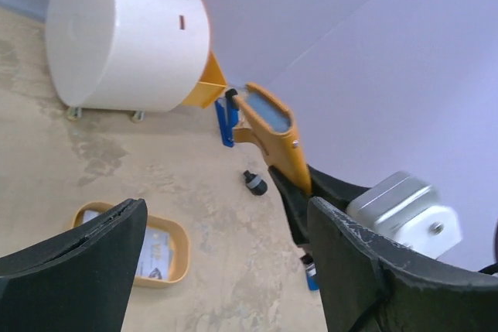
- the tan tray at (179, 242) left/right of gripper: left
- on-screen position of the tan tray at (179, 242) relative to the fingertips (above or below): below
